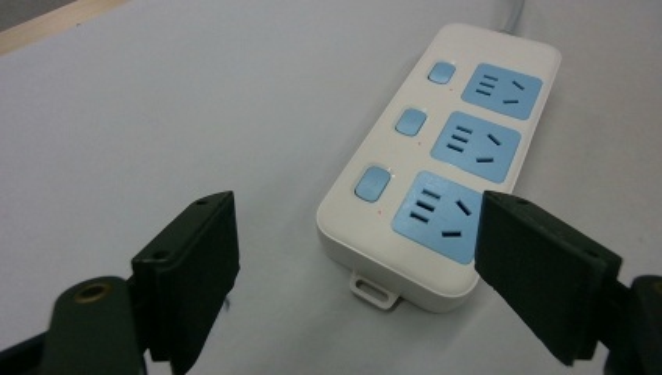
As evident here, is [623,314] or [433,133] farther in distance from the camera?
[433,133]

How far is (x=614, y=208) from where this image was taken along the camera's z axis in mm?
172

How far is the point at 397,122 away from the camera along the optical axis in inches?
6.87

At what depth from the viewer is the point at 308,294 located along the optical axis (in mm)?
160

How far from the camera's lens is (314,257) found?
169mm

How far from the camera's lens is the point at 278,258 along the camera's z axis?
0.17m

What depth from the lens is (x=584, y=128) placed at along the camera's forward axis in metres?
0.20

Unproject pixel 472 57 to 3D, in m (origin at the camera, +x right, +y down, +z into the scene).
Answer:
(0.083, -0.077, 0.197)

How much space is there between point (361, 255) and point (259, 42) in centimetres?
20.5

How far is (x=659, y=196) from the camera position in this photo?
173mm

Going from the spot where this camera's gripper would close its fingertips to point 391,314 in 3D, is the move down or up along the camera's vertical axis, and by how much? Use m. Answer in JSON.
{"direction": "down", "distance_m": 0.050}

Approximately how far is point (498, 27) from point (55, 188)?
12.87 inches

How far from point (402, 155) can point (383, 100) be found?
75 mm

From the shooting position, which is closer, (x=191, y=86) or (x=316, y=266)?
(x=316, y=266)

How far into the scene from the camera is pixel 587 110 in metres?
0.21

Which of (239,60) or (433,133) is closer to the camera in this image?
(433,133)

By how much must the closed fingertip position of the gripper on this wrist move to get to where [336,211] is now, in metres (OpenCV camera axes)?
(-0.007, 0.003, 0.036)

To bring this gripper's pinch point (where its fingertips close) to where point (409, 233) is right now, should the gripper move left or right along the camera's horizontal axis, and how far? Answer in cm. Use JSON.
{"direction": "right", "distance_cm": 2.4}

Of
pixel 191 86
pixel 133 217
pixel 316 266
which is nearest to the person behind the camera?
pixel 316 266

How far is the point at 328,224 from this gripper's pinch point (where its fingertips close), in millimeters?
36

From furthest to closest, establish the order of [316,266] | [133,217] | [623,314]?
[133,217] → [316,266] → [623,314]

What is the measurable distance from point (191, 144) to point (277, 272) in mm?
106

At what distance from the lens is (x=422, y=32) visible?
0.26 meters

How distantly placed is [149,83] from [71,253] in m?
0.13

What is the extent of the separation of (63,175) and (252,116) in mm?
122

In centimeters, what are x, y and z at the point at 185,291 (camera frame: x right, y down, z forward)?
(-2.9, 2.1, 6.7)

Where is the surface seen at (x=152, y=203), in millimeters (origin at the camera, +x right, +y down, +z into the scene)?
(-103, 9, 193)
